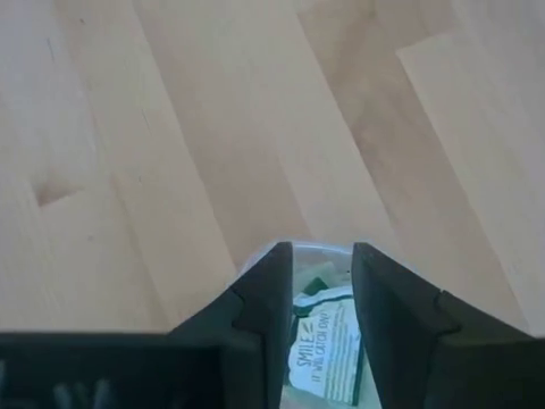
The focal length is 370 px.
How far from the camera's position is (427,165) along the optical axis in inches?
8.20

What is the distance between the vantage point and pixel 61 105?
0.222m

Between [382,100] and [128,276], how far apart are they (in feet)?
0.578

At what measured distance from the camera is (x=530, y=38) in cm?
21.7

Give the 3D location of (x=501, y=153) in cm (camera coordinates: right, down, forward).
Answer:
(13.3, -2.9, 20.8)

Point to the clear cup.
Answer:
[323,330]

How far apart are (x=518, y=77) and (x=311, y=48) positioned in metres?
0.126

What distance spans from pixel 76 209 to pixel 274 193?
0.369 feet

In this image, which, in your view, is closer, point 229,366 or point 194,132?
point 229,366

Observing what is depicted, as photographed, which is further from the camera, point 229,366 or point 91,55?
point 91,55

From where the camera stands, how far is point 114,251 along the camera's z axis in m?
0.208

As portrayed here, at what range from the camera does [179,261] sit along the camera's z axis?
0.205 metres

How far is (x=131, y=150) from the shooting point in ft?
0.708

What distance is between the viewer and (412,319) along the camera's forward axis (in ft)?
0.209

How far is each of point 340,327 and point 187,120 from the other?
0.143 m

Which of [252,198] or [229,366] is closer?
[229,366]

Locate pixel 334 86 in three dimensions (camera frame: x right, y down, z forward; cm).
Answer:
(3.7, -7.0, 21.7)

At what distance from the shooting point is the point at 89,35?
0.228 m
